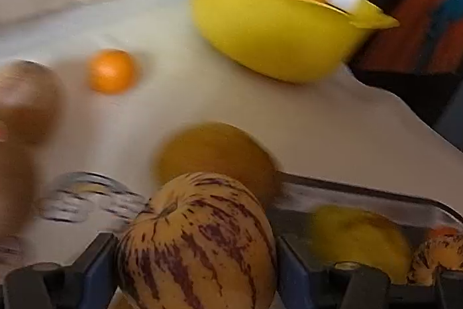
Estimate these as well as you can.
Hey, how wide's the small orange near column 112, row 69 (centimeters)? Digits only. 3.5
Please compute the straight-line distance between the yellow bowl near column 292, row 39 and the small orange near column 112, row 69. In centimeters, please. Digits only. 17.0
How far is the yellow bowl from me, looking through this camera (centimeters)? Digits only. 42.0
